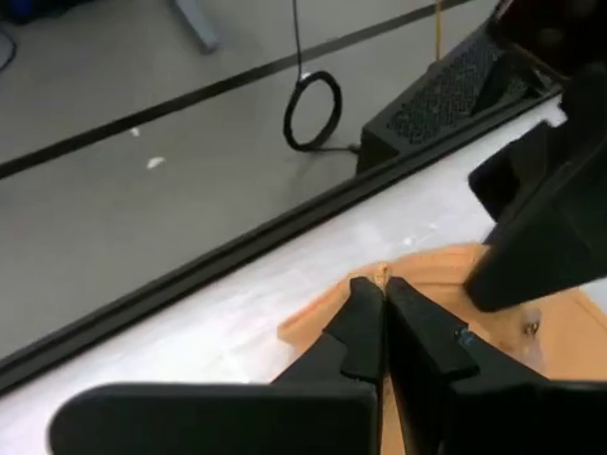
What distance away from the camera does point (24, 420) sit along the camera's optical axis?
0.32 metres

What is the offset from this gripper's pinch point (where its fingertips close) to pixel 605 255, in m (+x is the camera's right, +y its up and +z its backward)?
(0.068, 0.012, -0.004)

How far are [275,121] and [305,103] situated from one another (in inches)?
5.79

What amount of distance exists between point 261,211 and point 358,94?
728 mm

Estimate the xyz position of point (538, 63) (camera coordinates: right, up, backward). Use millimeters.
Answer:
(97, 68, -160)

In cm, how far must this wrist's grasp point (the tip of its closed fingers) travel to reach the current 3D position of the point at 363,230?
29.9

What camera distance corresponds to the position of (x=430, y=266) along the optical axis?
12.9 centimetres

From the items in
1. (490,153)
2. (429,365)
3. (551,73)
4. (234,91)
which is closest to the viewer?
(429,365)

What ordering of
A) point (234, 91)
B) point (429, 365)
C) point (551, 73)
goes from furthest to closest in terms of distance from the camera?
point (234, 91) > point (551, 73) > point (429, 365)

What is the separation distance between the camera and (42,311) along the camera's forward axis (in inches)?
50.17

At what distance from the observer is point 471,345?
65 millimetres

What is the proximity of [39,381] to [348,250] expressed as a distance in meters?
0.27

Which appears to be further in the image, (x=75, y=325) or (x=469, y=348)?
(x=75, y=325)

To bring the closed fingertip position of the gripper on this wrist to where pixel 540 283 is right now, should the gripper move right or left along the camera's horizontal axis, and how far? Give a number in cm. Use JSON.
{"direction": "right", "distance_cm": 5.0}

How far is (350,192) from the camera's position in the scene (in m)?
0.41

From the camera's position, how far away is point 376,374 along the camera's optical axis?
0.195 ft

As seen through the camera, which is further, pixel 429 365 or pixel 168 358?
pixel 168 358

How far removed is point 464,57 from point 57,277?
52.42 inches

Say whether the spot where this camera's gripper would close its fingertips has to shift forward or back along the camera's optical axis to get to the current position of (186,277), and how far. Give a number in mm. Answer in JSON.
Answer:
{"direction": "forward", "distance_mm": 260}

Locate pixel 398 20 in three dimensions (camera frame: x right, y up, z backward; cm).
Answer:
(49.3, 106.2, -206.8)

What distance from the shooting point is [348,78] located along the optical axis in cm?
182.1

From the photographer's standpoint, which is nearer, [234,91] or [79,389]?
[79,389]

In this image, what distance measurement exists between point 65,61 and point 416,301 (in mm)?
2163

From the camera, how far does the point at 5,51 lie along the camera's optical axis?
6.114 ft

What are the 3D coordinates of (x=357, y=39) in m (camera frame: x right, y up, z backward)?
(0.264, 0.911, -1.973)

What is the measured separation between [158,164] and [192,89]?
41.1 centimetres

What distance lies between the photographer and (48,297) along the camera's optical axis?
1295mm
